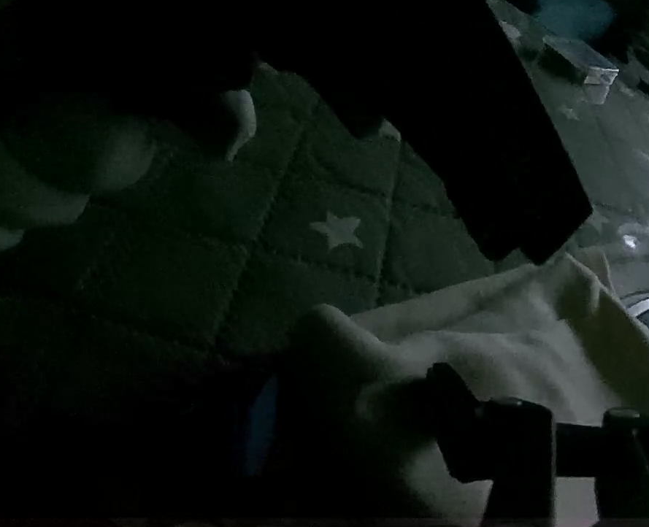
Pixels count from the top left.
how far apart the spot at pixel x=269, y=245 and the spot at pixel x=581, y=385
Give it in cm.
13.6 cm
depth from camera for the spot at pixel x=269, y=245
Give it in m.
0.222 m
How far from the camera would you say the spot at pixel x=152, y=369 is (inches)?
6.8 in
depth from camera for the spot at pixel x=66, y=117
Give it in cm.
9.0 cm
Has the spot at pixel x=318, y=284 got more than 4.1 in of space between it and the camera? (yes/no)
yes
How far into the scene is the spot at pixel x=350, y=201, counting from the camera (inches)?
9.9 in
